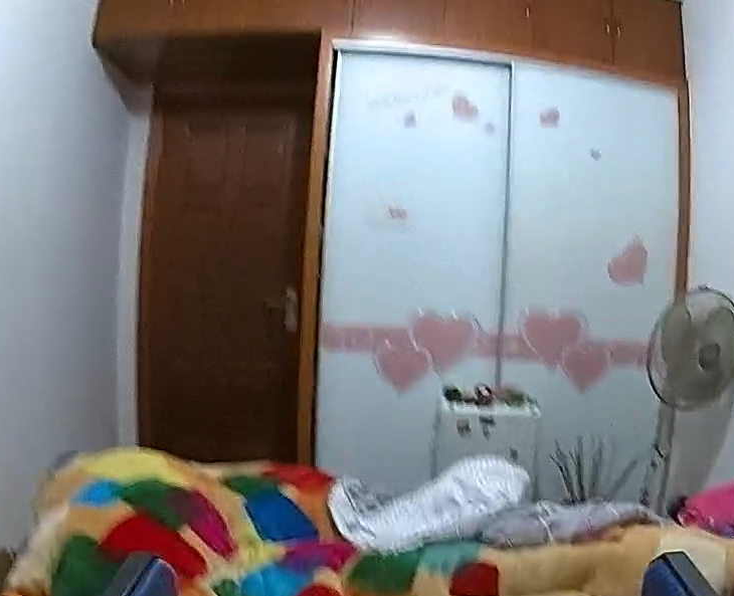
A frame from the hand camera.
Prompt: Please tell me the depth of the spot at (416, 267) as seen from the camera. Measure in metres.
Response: 2.401m.

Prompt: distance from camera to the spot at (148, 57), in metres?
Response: 2.575m.

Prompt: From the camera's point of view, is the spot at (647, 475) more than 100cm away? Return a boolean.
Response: True

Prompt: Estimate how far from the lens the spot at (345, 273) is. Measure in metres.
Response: 2.403m.

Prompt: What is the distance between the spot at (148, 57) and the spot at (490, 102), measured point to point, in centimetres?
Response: 153.0cm.

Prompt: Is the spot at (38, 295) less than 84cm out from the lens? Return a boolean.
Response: False

